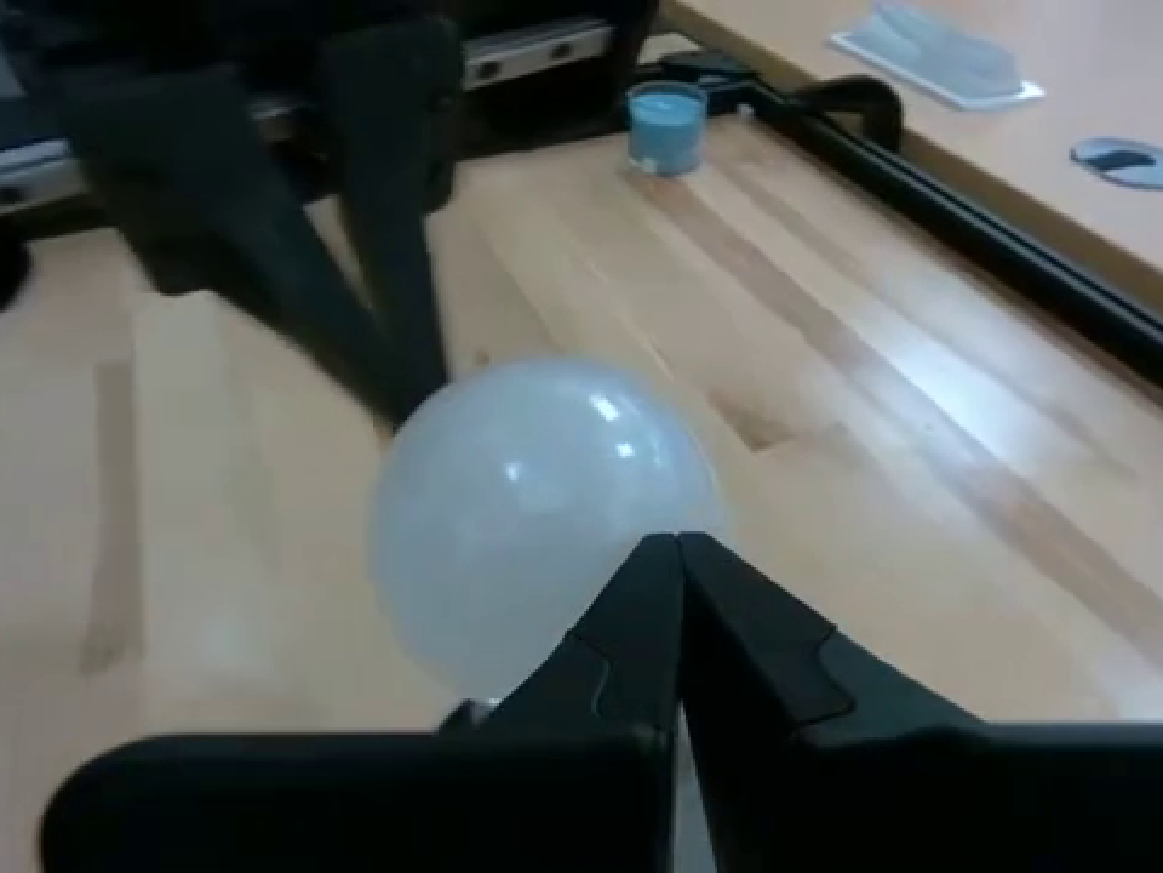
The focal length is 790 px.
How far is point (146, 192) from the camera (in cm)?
14.2
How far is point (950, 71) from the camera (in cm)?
59.8
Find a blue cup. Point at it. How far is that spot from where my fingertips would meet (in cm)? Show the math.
Where the fingertips would meet: pixel (690, 564), depth ≈ 10.9 cm
Blue cup: pixel (665, 105), depth ≈ 50.1 cm
Forward = object depth − fingertip depth = 50.1 − 10.9 = 39.2 cm
Right of the fingertips ≈ 2.2 cm
Down from the fingertips ≈ -22.5 cm
Distance = √(forward² + right² + down²) = √(39.2² + 2.2² + (-22.5)²) = 45.3 cm
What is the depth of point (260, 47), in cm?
14.8
